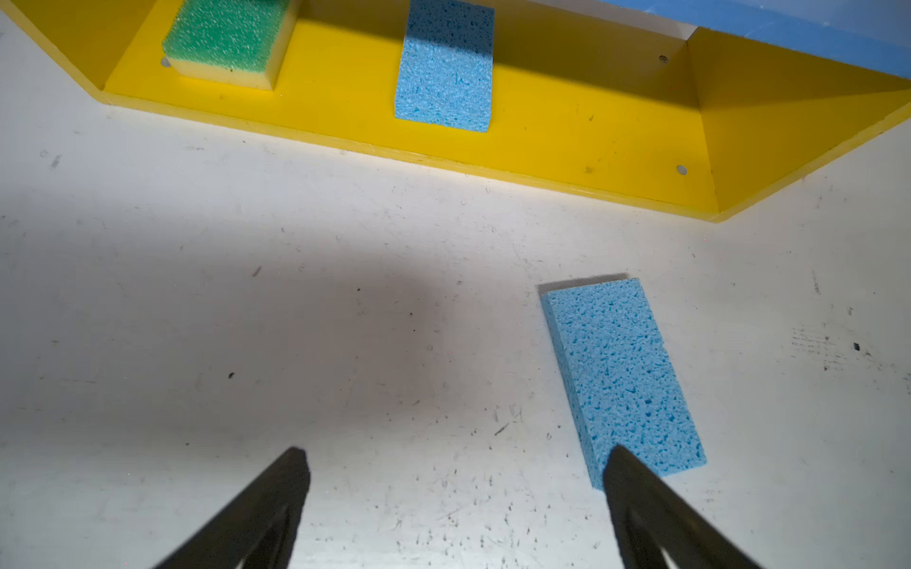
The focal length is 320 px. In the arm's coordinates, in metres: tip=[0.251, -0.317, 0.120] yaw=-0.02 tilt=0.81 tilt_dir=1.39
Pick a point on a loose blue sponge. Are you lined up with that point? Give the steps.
Loose blue sponge: at (620, 375)
Where the gripper would land if lowered vertically: (421, 428)
Gap right in the image ≈ 0.131 m
Gap up in the image ≈ 0.029 m
Image right, in the arm's axes = (cos(yaw), sin(yaw)) = (cos(-0.02), sin(-0.02)) = (1.000, -0.020)
Image up, in the arm's axes = (-sin(yaw), cos(yaw)) = (0.020, 1.000)
Move = gap right × image right + gap up × image up = 0.131 × (1.000, -0.020) + 0.029 × (0.020, 1.000) = (0.132, 0.026) m
New position = tip + move = (0.251, -0.317) + (0.132, 0.026) = (0.383, -0.291) m
Length of the move = √(0.132² + 0.026²) = 0.135 m
Lined up (within 0.02 m)? 0.135 ≥ 0.02, so no
